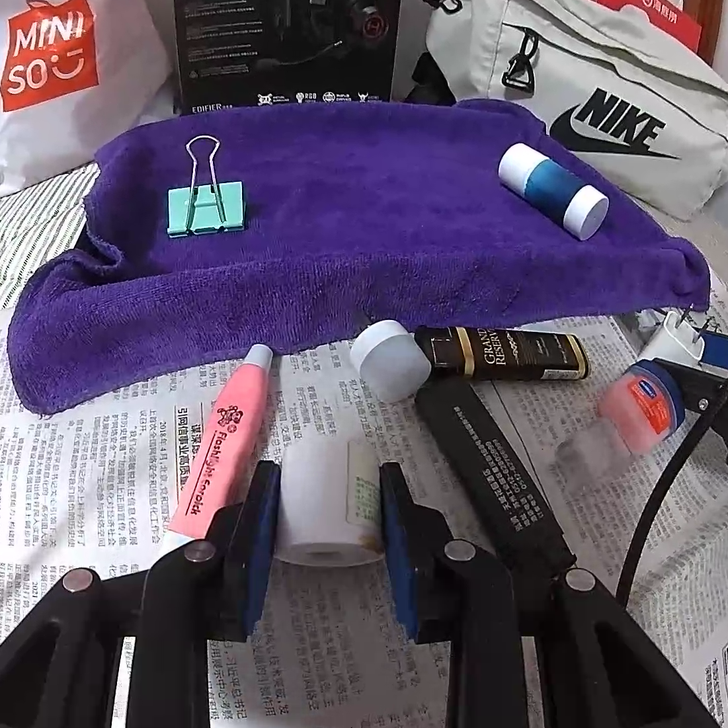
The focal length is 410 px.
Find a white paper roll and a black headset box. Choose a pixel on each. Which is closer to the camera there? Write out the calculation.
White paper roll: at (330, 477), depth ≈ 10.2 cm
Black headset box: at (286, 32), depth ≈ 27.4 cm
Compare the depths: 10.2 < 27.4
Closer to the camera: white paper roll
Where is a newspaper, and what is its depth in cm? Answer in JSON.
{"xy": [22, 498], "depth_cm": 11.4}
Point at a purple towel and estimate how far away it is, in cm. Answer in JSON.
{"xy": [378, 211], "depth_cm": 21.8}
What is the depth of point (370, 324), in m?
0.155
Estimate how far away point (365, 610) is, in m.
0.101
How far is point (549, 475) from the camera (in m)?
0.128
